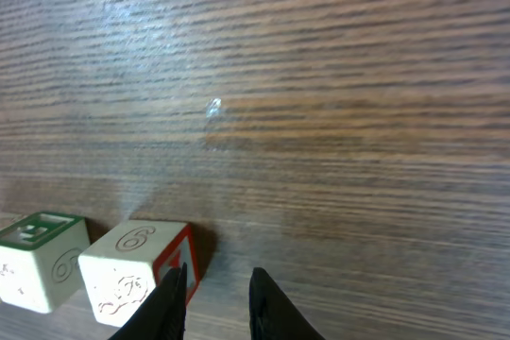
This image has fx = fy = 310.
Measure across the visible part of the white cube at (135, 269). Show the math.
Real size: about 3.9 cm
Edges: (86, 286), (192, 251)
Size in the image = sqrt((192 - 86)^2 + (286 - 251)^2) = 112 px
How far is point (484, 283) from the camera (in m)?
0.091
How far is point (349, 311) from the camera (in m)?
0.110
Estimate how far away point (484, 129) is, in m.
0.079
